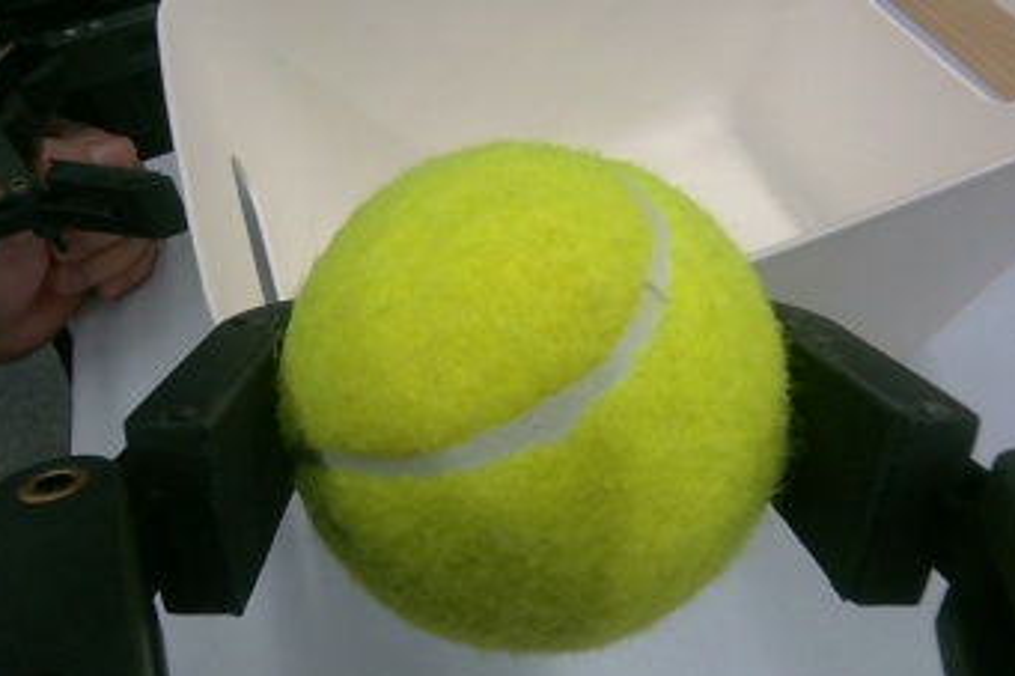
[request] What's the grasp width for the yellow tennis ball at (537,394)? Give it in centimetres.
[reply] 6.4
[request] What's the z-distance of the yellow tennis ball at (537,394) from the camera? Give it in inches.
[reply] 2.7
